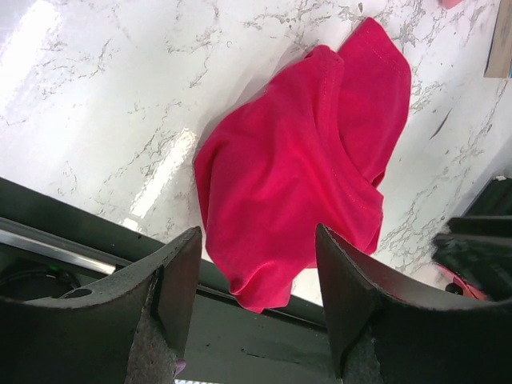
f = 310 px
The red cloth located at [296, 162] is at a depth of 28.8 cm.
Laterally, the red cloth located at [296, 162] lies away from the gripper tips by 3.5 cm to the right.
